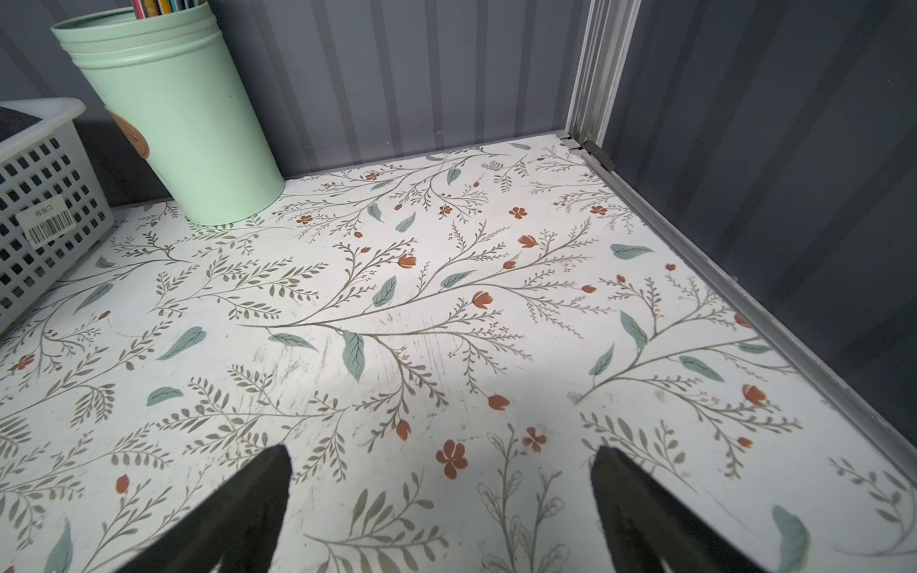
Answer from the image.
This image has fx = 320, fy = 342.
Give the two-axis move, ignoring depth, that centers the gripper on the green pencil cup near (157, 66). 8.9 inches to the left / 4.6 inches up
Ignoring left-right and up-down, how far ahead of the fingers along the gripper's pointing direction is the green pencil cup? 8.8 inches
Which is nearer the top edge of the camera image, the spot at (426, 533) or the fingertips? the fingertips
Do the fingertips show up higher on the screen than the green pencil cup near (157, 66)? no
